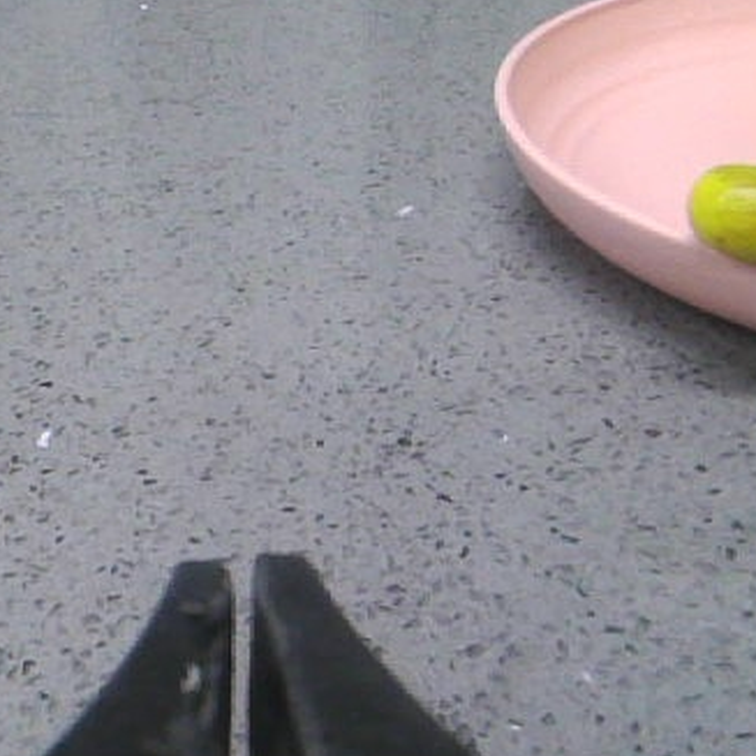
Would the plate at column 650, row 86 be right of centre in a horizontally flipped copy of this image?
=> no
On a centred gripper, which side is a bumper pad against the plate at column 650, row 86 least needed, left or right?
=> left
